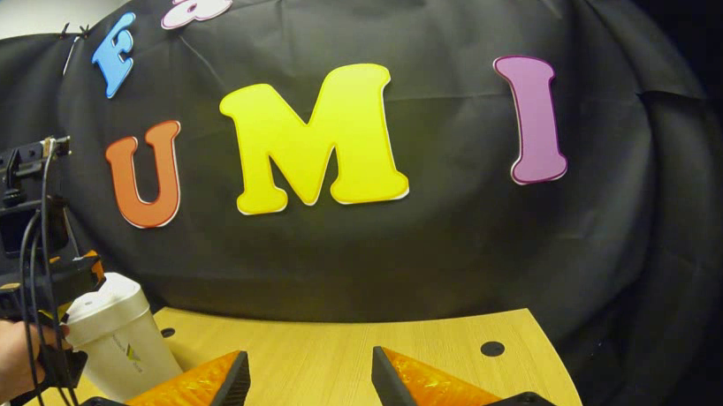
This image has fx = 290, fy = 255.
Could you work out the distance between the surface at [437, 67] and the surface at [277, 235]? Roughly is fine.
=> Just about 0.53 m.
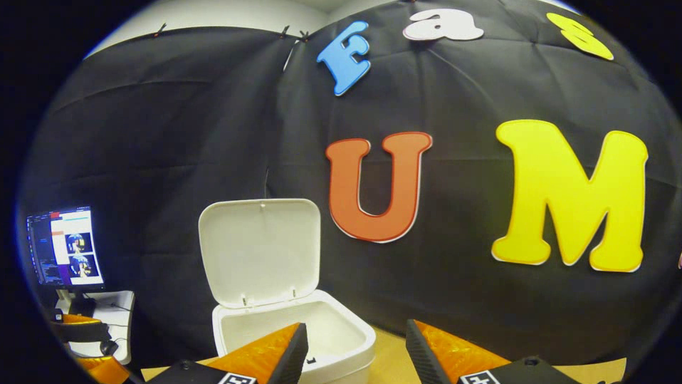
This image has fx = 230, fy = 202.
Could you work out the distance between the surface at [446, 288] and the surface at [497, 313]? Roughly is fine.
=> Just about 0.14 m.
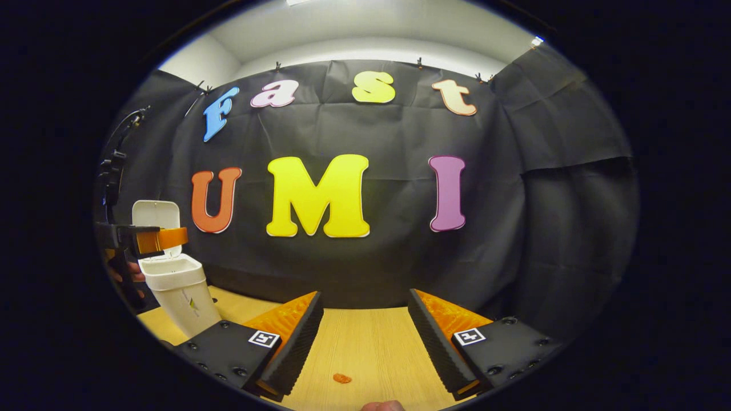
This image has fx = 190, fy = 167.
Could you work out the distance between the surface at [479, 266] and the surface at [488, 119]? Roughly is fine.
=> Just about 0.83 m.
